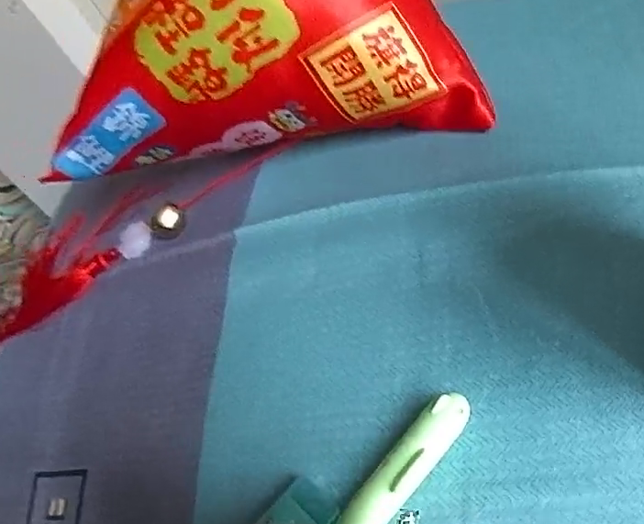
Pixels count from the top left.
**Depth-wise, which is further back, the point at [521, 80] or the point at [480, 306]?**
The point at [521, 80]

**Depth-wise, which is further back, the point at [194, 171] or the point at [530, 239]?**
The point at [194, 171]

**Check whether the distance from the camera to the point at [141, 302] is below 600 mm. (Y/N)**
Y

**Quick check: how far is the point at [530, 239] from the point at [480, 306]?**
35 mm

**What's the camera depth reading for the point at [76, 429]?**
242 mm

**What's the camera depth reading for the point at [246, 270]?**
253 mm

